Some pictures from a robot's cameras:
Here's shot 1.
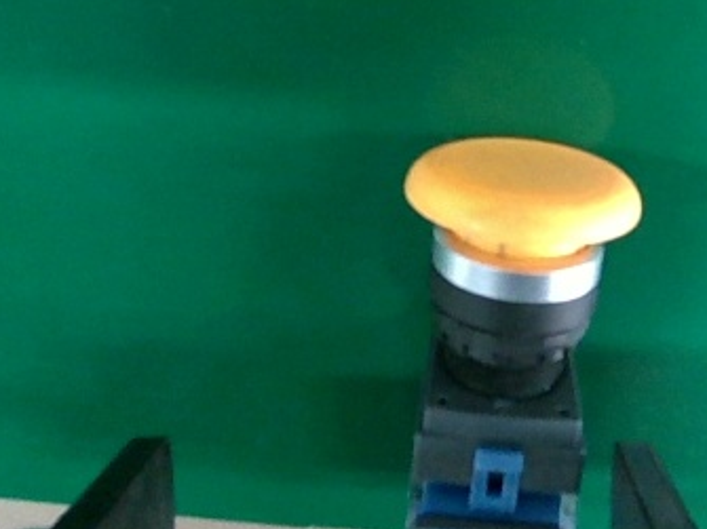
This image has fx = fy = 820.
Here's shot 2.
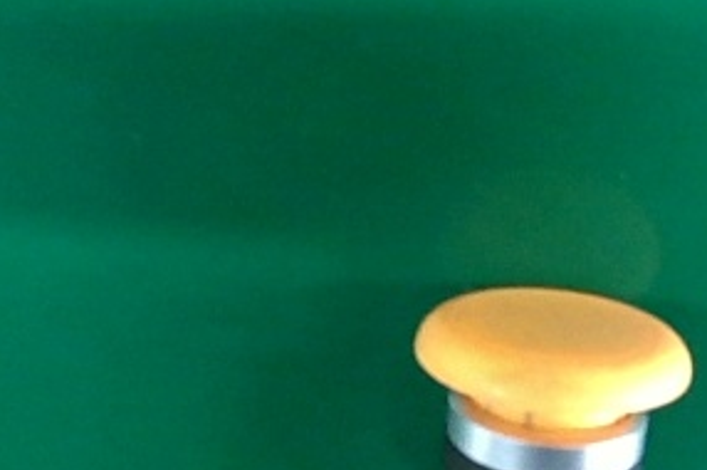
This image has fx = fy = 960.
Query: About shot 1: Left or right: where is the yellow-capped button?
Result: Right
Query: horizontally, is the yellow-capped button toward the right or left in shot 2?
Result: Right
